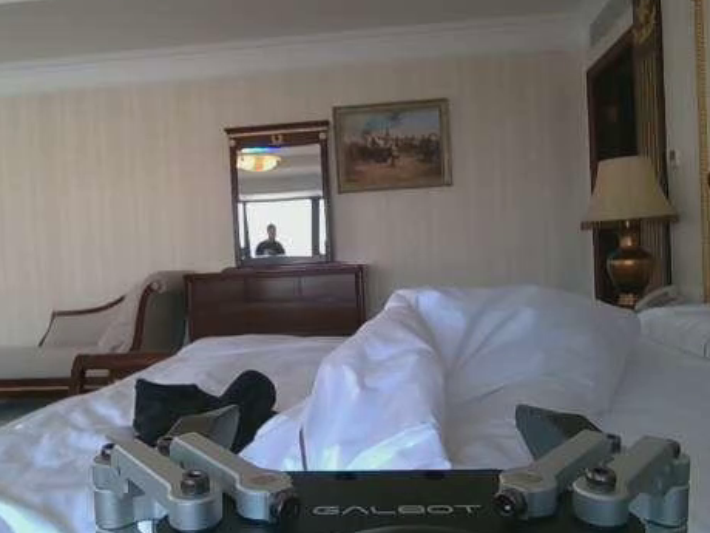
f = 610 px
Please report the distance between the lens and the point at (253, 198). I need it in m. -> 4.31 m
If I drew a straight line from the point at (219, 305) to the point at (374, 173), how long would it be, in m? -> 1.40 m
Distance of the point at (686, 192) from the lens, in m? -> 2.78 m
